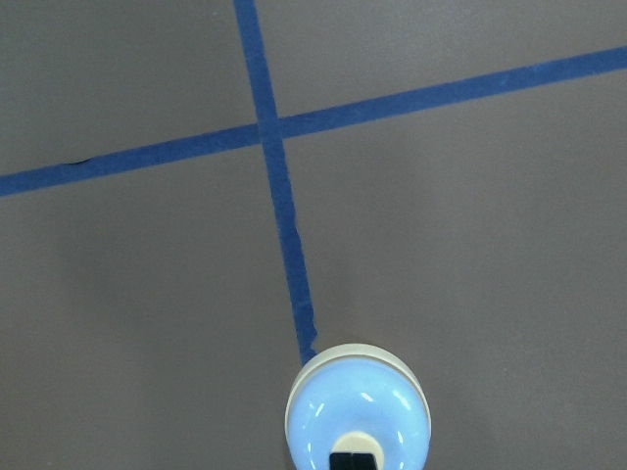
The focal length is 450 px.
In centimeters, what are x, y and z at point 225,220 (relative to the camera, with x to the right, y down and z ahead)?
(-4.1, -0.6, 21.3)

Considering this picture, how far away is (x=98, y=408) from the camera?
0.715 ft

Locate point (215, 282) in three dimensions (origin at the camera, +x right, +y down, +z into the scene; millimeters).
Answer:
(-47, 23, 214)

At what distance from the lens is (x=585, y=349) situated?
0.675 feet

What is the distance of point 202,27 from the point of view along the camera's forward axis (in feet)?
0.696

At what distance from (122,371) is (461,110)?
20.2 centimetres

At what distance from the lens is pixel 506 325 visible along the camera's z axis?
0.207m

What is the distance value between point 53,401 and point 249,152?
15.4cm

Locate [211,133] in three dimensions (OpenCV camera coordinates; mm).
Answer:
(-48, -47, 213)

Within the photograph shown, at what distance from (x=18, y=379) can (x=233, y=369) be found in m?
0.107

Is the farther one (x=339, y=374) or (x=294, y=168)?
(x=294, y=168)

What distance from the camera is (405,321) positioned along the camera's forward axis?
0.686 ft

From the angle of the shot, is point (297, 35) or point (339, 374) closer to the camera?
point (339, 374)

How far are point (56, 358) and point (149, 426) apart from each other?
0.056 m

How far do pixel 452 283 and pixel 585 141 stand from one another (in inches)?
3.47

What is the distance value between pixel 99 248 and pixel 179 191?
4.8cm

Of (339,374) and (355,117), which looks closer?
(339,374)

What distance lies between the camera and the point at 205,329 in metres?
0.214

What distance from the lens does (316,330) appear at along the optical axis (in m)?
0.212

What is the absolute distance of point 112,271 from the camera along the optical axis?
0.217 meters

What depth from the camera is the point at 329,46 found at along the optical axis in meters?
0.210
